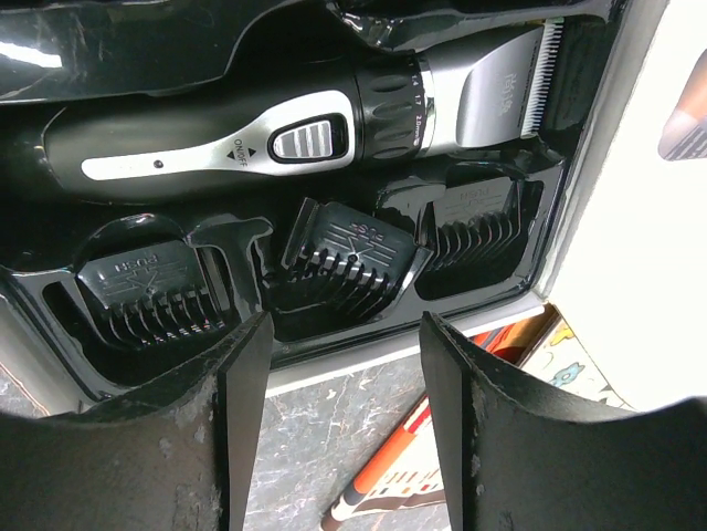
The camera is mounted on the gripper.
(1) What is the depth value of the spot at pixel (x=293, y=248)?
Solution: 0.15 metres
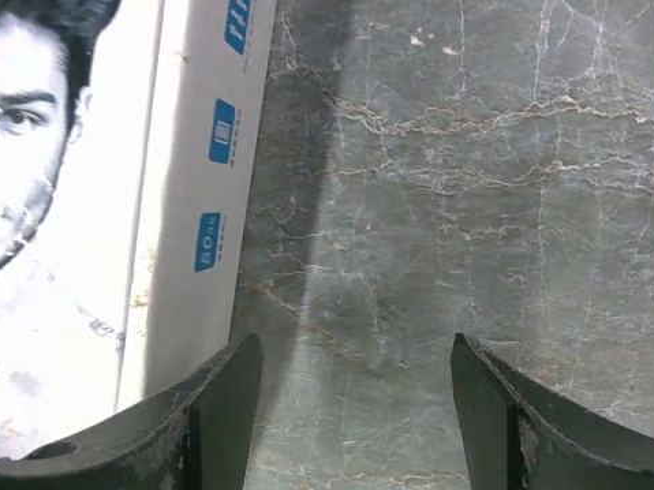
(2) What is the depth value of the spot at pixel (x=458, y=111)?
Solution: 0.16 metres
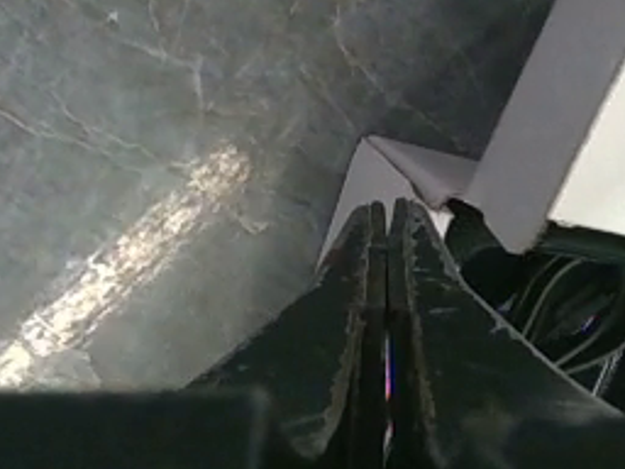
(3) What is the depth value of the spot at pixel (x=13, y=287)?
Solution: 0.27 metres
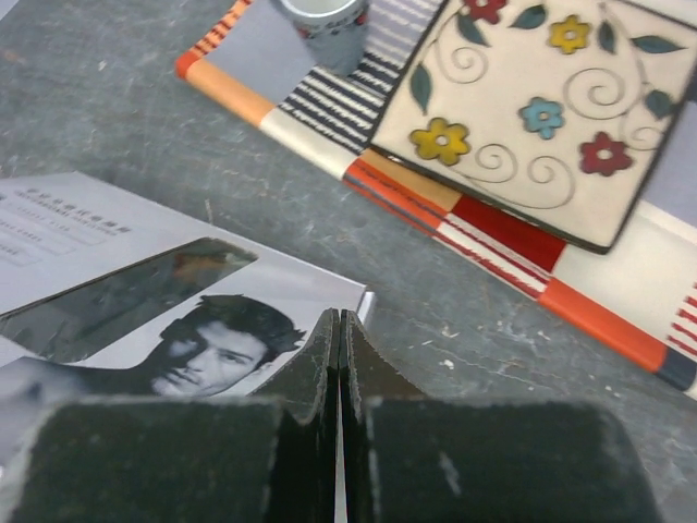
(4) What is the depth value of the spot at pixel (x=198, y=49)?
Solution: 0.41 metres
